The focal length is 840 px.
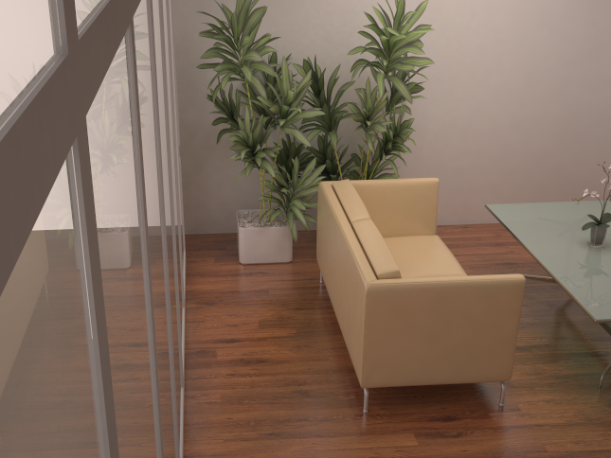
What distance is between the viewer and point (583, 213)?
6.15 metres

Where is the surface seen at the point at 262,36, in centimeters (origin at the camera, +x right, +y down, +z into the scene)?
(-31, -140, 618)

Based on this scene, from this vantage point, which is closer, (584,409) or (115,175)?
(115,175)

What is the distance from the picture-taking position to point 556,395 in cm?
491

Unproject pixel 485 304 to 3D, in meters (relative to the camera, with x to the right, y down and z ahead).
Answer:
(0.96, 0.41, 4.53)

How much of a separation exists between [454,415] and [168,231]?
203 centimetres

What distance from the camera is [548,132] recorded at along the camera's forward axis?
729 centimetres

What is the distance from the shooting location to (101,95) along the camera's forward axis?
54.0 inches

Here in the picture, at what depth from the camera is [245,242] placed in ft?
21.5

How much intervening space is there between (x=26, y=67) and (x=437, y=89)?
21.2 ft

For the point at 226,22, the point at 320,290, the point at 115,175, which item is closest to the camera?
the point at 115,175

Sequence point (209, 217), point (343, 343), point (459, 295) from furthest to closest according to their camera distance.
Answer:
point (209, 217), point (343, 343), point (459, 295)

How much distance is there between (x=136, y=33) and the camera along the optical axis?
89.1 inches

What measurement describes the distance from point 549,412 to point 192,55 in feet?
12.5

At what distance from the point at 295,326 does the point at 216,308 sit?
2.04 feet

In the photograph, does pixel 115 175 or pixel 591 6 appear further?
pixel 591 6

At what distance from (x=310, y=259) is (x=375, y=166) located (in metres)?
0.90

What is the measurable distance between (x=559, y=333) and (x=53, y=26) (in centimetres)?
517

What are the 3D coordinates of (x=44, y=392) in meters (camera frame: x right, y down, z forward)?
(-0.25, 0.16, 0.78)

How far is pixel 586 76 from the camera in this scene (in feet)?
23.5

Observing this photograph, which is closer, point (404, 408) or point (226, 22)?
point (404, 408)

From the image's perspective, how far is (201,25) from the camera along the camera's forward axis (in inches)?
260

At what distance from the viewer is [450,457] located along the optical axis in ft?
14.2
